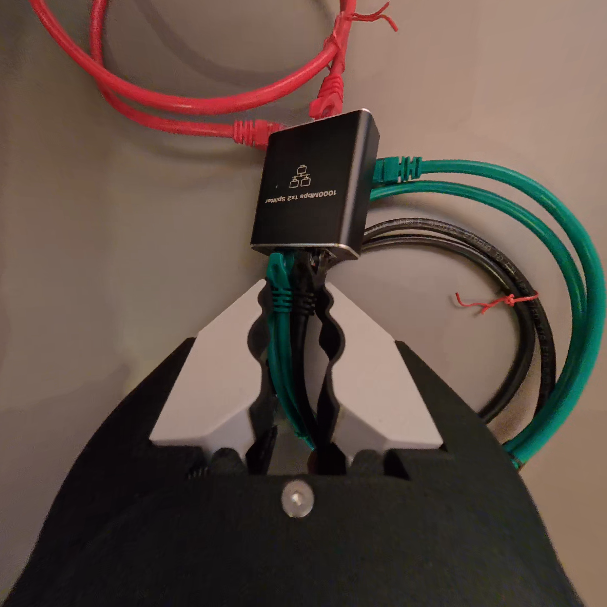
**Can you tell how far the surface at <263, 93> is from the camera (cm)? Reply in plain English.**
The camera sees the surface at <263, 93> at a depth of 12.6 cm.

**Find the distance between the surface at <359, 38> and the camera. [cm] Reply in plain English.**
In this image, the depth of the surface at <359, 38> is roughly 16.8 cm.

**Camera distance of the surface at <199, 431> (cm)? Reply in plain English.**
The surface at <199, 431> is at a depth of 6.3 cm.

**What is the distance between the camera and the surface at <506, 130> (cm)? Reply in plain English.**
Measured from the camera, the surface at <506, 130> is 16.4 cm away.

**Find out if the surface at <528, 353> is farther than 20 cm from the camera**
no

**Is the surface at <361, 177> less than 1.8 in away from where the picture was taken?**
no

